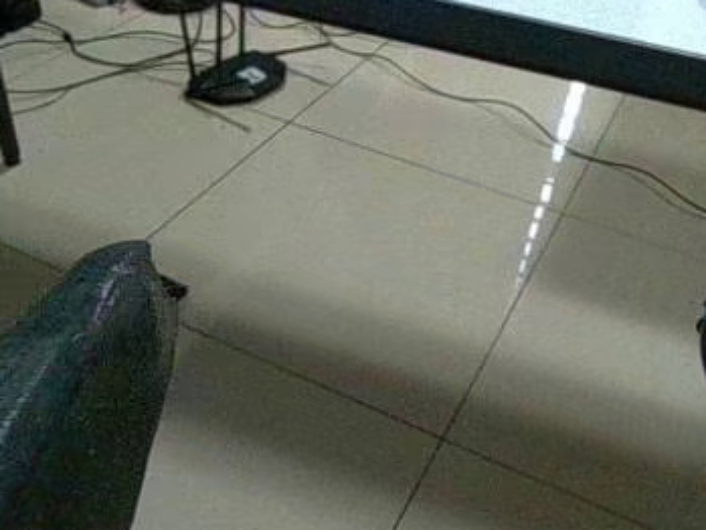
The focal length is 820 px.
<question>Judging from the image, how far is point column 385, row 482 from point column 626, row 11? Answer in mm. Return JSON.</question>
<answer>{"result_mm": 732}</answer>
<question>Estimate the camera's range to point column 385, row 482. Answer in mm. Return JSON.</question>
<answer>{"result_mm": 935}</answer>
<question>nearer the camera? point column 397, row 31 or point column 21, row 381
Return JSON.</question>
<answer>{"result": "point column 21, row 381"}</answer>
